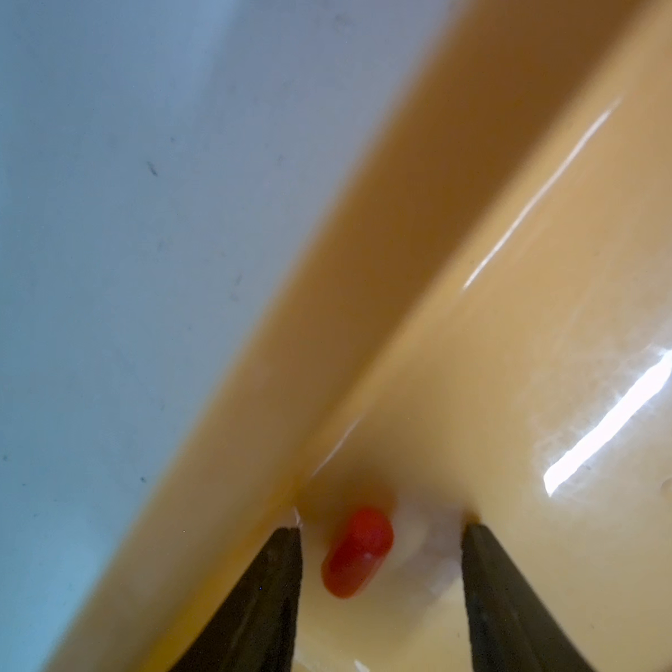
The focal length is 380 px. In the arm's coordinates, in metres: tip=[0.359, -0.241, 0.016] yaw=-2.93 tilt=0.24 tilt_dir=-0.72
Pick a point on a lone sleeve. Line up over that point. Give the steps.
Lone sleeve: pixel (357, 560)
Spot straight below the gripper: (383, 544)
Offset right in the image ≈ -0.007 m
Offset up in the image ≈ -0.003 m
Image right, in the arm's axes = (cos(yaw), sin(yaw)) = (cos(-2.93), sin(-2.93)) = (-0.978, -0.210)
Image up, in the arm's axes = (-sin(yaw), cos(yaw)) = (0.210, -0.978)
Move = offset right * image right + offset up * image up = -0.007 * (-0.978, -0.210) + (-0.003) * (0.210, -0.978) = (0.006, 0.004) m
Goal = tip + move = (0.359, -0.241) + (0.006, 0.004) = (0.365, -0.237) m
Distance to move = sqrt(0.006^2 + 0.004^2) = 0.007 m
Lined up to begin with (within 0.02 m)? 0.007 < 0.02, so yes
